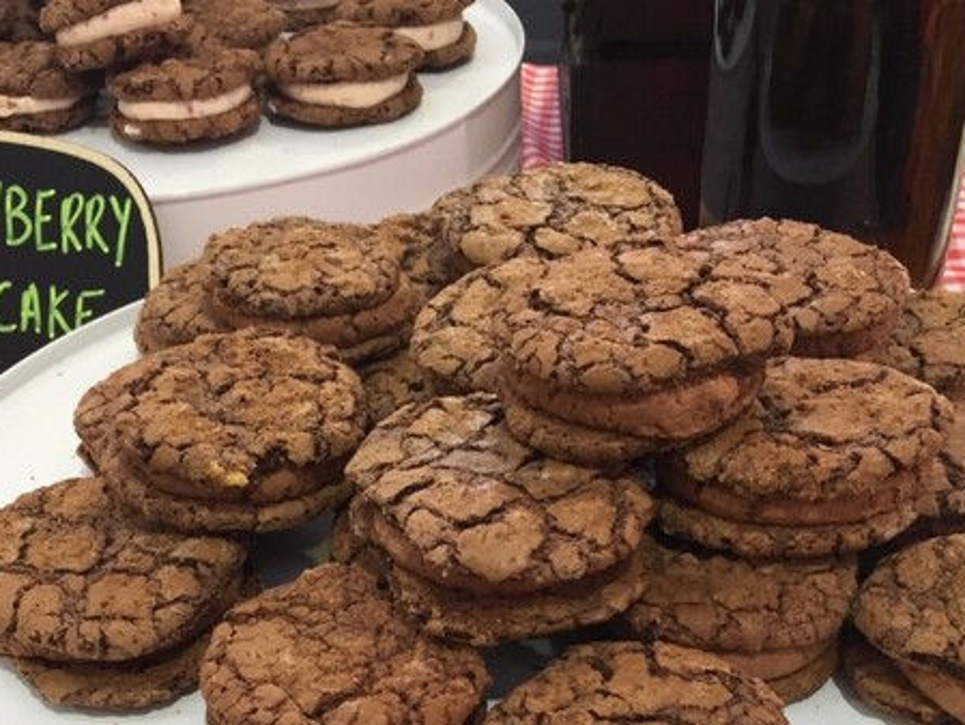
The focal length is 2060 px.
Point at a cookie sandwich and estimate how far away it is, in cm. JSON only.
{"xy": [493, 526], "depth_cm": 51.7}
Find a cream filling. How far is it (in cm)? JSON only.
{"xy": [185, 106], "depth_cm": 81.4}
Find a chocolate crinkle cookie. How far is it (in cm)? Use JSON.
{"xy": [93, 596], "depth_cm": 55.3}
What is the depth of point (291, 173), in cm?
79.4
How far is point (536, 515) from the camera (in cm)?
52.0
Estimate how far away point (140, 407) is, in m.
0.577
